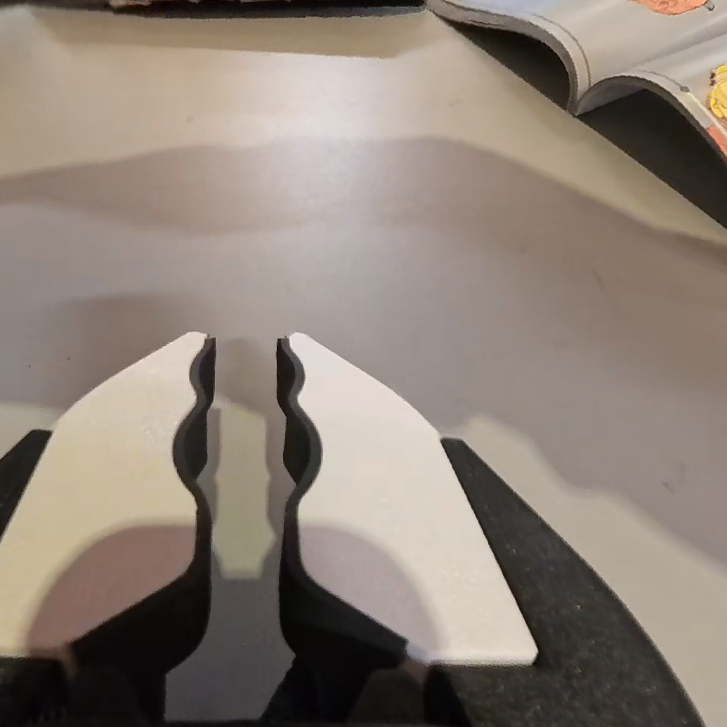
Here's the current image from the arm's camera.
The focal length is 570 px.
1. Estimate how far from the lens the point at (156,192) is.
25.0 centimeters
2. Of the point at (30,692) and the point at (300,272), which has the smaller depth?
the point at (30,692)
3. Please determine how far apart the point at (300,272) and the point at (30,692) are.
18.9 centimeters
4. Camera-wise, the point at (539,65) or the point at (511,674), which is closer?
the point at (511,674)
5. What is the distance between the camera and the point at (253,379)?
19.8 centimeters
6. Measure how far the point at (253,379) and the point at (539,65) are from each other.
22.8 centimeters
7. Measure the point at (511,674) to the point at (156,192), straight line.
24.4 centimeters
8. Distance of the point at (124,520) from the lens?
7.3 centimeters
